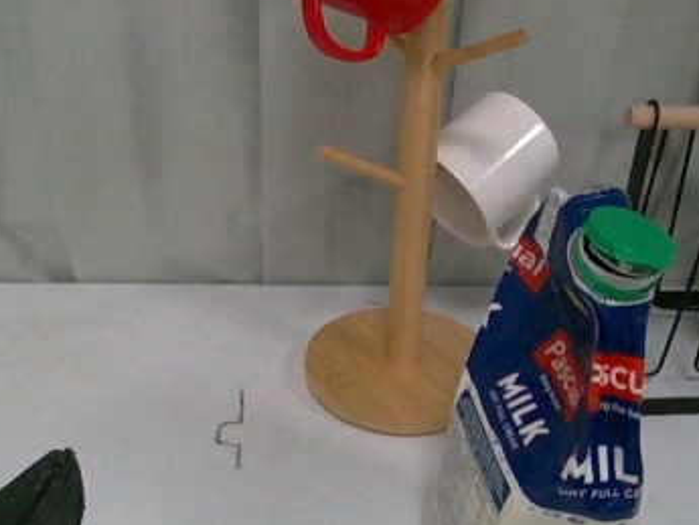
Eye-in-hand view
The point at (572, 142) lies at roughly 22.1 inches from the camera.
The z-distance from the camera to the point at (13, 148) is 21.7 inches.
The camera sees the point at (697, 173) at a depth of 22.1 inches.
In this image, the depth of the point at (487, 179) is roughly 18.4 inches.
